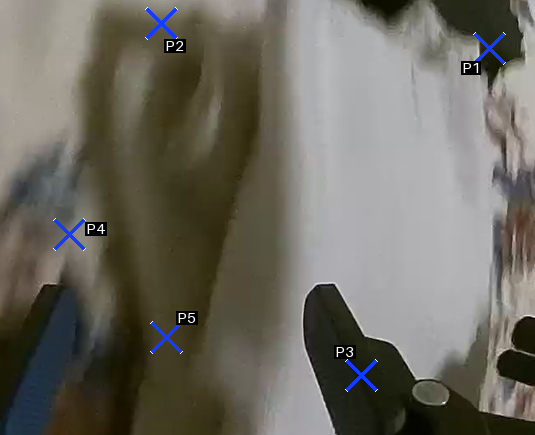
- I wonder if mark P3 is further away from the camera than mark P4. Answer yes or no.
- no
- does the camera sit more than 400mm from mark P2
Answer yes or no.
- no
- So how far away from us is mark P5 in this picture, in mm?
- In this image, the depth of mark P5 is roughly 172mm.
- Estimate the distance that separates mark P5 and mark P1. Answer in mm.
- As the crow flies, mark P5 to mark P1 is 315mm.
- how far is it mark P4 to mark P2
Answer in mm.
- The actual distance between mark P4 and mark P2 is close to 95mm.
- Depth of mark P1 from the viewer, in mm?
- The z-distance from the camera to mark P1 is 345mm.
